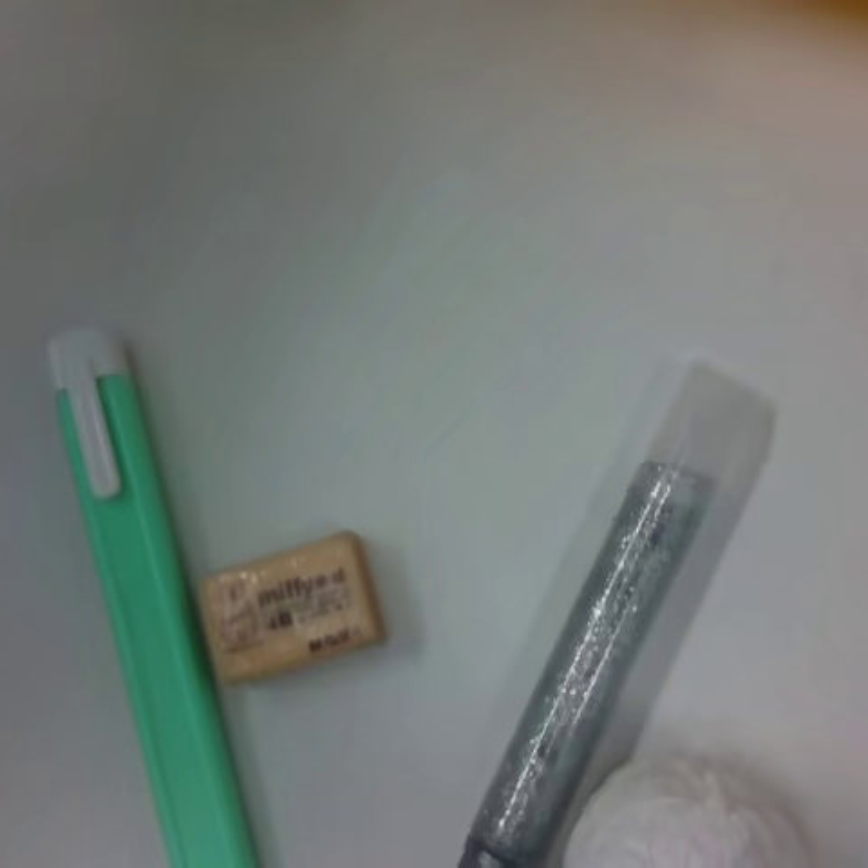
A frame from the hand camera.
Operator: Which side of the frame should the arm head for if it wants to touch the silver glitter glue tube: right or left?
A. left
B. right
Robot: B. right
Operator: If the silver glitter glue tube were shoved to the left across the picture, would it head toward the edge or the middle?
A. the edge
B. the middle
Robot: B. the middle
